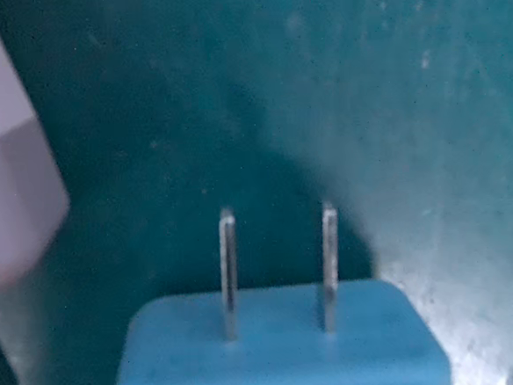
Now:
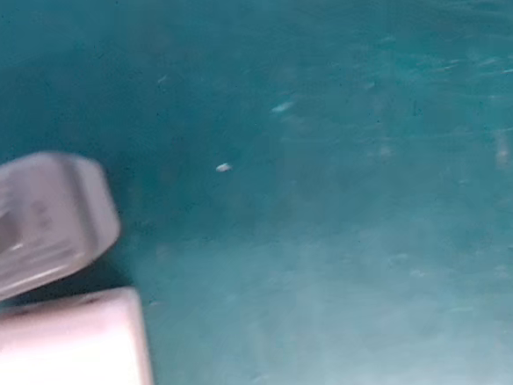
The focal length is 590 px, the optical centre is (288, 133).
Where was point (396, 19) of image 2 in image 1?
out of view
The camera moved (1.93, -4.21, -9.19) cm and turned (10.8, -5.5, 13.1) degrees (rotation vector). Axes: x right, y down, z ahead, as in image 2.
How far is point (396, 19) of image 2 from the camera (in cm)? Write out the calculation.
Same point in image 1: out of view, so can't triangulate
Estimated depth ~ 17.8 cm
